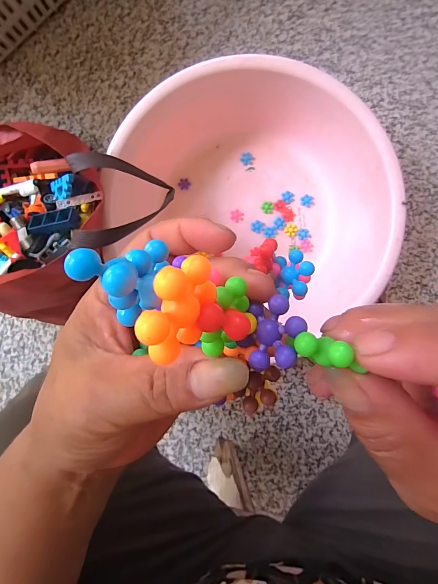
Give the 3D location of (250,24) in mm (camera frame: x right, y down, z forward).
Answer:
(69, -588, 602)

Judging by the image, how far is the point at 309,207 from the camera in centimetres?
64.8

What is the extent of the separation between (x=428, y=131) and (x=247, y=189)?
410 mm

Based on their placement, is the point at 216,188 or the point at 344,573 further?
the point at 216,188

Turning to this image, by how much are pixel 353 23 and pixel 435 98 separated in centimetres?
24.1

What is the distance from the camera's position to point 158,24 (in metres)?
0.607

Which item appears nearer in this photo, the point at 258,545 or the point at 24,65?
the point at 258,545

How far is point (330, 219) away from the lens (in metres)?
0.629

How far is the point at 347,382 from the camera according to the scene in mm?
100

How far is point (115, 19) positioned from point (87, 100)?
0.626ft

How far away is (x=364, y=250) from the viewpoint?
1.913 ft

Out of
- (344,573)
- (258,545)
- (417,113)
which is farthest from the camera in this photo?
(417,113)

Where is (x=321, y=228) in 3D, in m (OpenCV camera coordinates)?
(0.218, -0.143, 0.650)

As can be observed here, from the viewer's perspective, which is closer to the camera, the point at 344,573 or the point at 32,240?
the point at 344,573

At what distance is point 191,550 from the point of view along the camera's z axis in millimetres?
345

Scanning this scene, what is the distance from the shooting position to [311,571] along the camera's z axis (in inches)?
12.72

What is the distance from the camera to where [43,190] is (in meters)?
0.450

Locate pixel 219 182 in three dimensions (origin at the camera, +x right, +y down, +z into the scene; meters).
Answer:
(0.001, -0.248, 0.657)

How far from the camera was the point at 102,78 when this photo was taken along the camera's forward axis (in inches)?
24.65

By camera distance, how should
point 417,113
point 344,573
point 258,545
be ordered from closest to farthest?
point 344,573 < point 258,545 < point 417,113

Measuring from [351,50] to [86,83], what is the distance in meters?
0.583

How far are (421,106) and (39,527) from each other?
0.865 metres

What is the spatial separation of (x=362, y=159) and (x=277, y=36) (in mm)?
355
